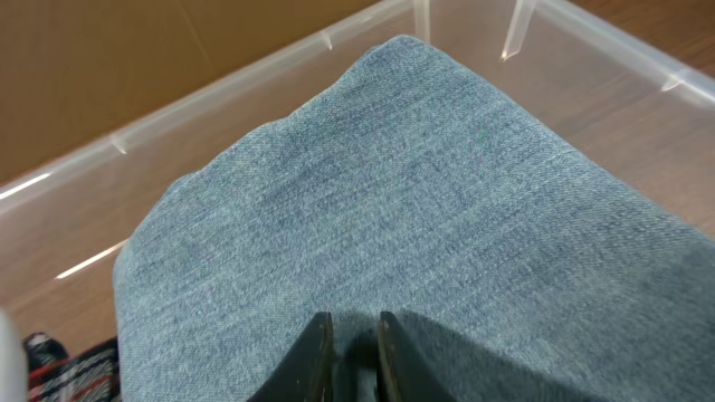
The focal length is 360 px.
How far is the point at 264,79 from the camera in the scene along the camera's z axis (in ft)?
1.106

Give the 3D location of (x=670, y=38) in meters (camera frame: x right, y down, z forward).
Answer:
(0.247, -0.129, 0.284)

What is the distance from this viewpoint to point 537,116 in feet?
0.870

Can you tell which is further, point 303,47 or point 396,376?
point 303,47

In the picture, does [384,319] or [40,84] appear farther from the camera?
[40,84]

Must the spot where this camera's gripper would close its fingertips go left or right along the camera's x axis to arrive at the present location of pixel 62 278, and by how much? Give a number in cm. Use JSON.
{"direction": "left", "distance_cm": 21.3}

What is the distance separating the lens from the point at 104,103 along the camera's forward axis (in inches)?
12.24

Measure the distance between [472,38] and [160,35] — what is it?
0.867 feet

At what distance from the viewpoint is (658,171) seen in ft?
0.749

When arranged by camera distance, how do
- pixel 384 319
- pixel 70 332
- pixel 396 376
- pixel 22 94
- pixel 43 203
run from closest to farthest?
1. pixel 396 376
2. pixel 384 319
3. pixel 70 332
4. pixel 22 94
5. pixel 43 203

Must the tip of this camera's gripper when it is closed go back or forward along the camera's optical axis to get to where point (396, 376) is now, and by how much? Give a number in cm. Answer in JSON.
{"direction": "back", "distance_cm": 3.3}

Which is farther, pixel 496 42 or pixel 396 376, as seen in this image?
pixel 496 42

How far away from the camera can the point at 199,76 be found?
1.103ft

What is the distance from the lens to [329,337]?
0.080 metres

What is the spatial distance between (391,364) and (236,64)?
34.4 centimetres

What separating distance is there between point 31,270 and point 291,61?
0.268m

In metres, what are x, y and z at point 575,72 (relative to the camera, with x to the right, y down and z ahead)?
(0.170, -0.102, 0.282)

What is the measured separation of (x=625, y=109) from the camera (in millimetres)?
256

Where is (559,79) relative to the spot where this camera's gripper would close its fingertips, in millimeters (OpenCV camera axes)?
(157, -129, 185)

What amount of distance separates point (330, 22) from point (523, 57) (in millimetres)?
186

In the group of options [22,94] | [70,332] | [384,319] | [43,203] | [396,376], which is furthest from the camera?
[43,203]

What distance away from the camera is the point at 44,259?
27.1 centimetres

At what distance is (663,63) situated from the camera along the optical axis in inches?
10.74

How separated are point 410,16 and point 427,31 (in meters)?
0.031

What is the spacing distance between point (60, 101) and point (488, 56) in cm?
35.6

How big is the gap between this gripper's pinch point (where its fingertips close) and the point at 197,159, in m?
0.253

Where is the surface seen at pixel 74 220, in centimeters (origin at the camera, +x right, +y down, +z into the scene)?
(-22.7, 1.5, 28.6)
